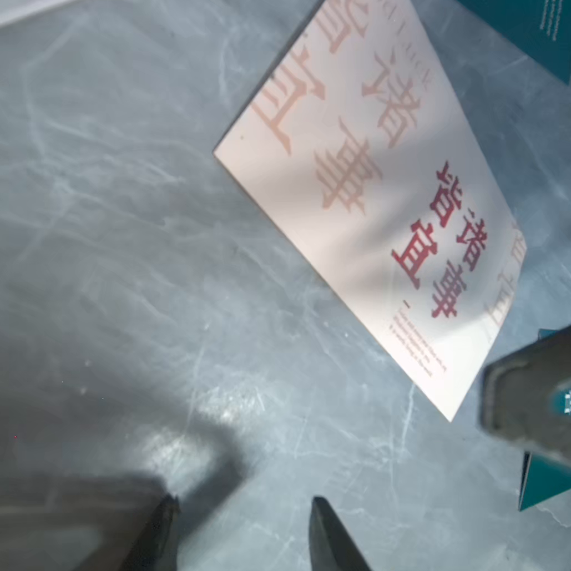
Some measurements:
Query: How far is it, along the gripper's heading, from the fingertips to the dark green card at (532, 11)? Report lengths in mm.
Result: 142 mm
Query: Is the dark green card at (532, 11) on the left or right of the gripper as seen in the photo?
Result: Right
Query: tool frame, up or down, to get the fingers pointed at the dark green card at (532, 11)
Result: Up
